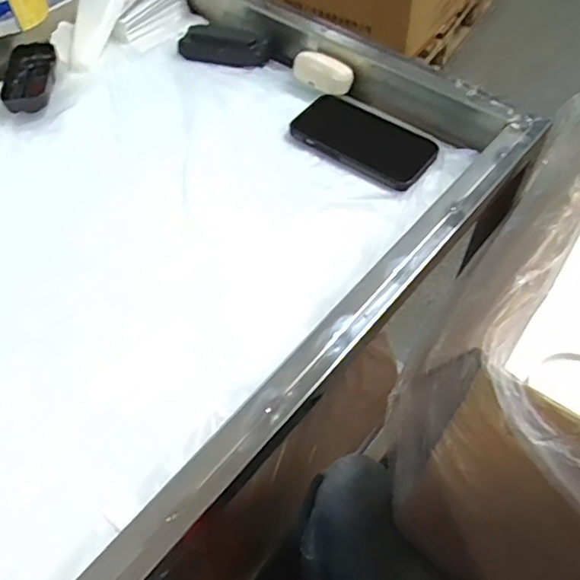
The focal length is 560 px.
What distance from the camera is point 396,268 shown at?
1.508 feet

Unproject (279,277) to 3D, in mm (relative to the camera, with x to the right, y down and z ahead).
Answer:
(-9, -11, 504)

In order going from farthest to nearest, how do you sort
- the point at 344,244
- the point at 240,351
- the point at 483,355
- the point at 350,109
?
the point at 350,109 > the point at 344,244 > the point at 240,351 > the point at 483,355

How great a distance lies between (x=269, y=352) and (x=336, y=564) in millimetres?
238

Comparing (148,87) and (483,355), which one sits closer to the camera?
(483,355)

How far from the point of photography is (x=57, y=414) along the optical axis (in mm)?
442

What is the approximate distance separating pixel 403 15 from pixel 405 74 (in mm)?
1058

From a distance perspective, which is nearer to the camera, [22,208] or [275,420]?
[275,420]

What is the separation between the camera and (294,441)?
88.9 centimetres

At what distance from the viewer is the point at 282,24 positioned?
26.94 inches

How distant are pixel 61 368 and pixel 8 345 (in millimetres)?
56

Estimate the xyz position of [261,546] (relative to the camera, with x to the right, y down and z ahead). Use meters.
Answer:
(-0.044, 0.396, 0.862)

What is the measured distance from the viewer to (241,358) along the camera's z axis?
17.92 inches

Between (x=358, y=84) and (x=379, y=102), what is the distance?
3.2 centimetres

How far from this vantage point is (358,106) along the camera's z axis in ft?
2.020

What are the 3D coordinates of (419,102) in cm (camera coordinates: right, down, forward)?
(14.1, -20.5, 61.1)

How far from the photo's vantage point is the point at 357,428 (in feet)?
3.121

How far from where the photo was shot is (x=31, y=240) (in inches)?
21.35

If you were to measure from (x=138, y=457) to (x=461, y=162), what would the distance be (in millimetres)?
394

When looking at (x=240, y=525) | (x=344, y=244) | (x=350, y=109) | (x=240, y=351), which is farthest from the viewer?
(x=240, y=525)

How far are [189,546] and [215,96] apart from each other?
0.657 meters

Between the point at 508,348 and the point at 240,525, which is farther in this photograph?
the point at 240,525

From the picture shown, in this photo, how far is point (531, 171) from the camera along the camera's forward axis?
22.81 inches
